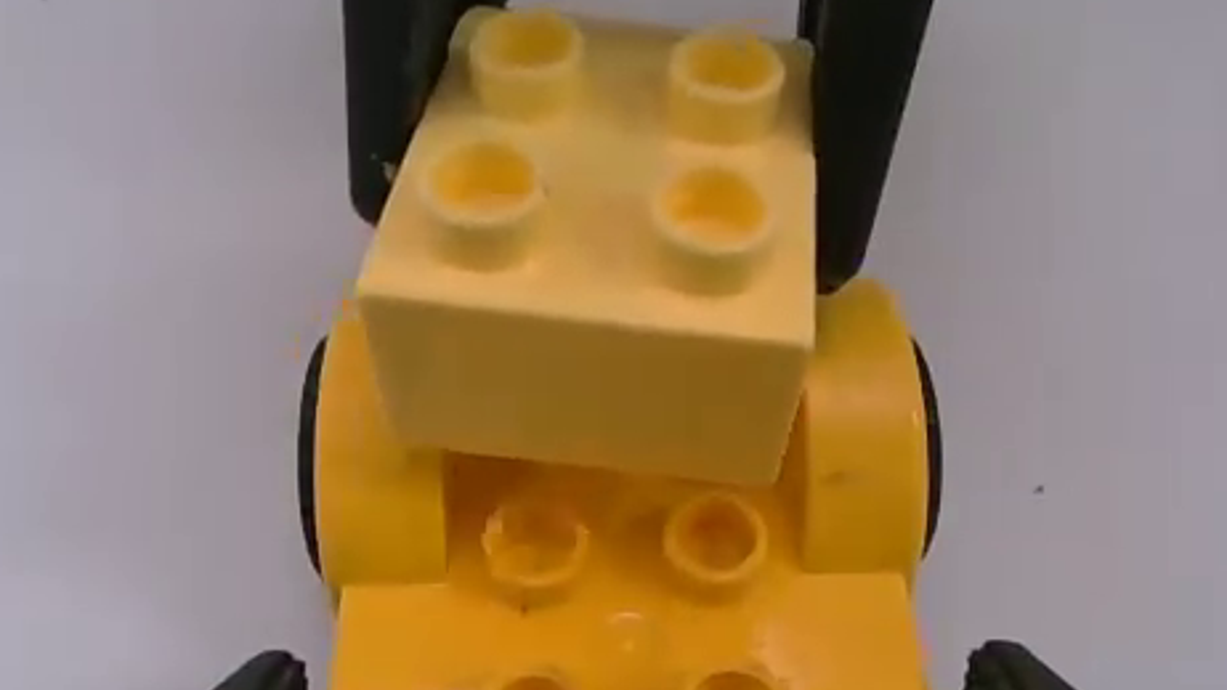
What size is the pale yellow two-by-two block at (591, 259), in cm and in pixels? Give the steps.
Physical size ≈ 3.9 cm
Edges: (569, 463), (617, 26)
Size in the image = √((617 - 569)² + (463 - 26)²) = 440 px
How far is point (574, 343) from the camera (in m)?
0.076
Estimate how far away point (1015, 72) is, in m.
0.185
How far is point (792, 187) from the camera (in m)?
0.082
